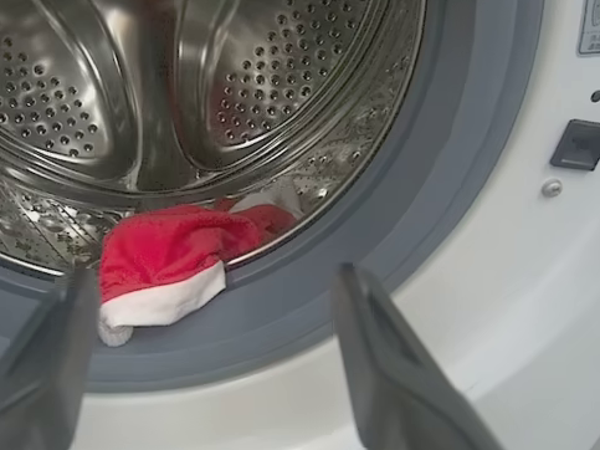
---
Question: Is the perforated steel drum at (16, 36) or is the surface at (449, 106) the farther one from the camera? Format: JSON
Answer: {"answer": "perforated steel drum at (16, 36)"}

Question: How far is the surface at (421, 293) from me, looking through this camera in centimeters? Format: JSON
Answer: {"answer_cm": 31.6}

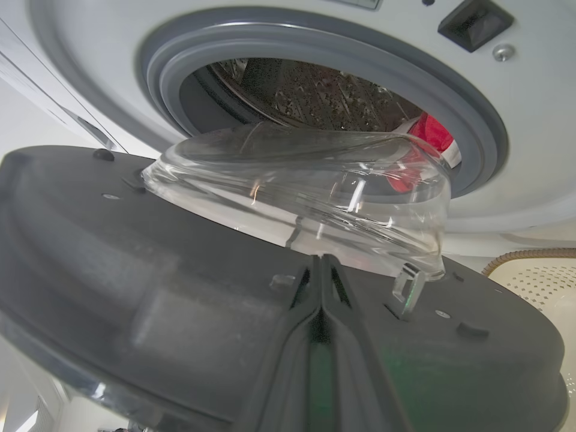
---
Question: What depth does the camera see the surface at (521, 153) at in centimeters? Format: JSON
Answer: {"answer_cm": 21.5}

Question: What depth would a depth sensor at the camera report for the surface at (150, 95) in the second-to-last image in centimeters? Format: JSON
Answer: {"answer_cm": 58.3}

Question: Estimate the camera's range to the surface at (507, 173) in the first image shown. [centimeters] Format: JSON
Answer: {"answer_cm": 28.4}

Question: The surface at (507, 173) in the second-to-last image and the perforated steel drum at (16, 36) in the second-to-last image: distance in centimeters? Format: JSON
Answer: {"answer_cm": 44.5}

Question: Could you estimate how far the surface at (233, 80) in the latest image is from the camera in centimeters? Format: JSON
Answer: {"answer_cm": 39.6}

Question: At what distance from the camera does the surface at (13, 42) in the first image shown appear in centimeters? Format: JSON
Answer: {"answer_cm": 51.6}

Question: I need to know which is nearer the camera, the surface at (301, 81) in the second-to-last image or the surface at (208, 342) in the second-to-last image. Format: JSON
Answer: {"answer": "surface at (208, 342) in the second-to-last image"}

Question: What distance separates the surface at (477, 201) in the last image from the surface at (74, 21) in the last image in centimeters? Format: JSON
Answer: {"answer_cm": 42.6}

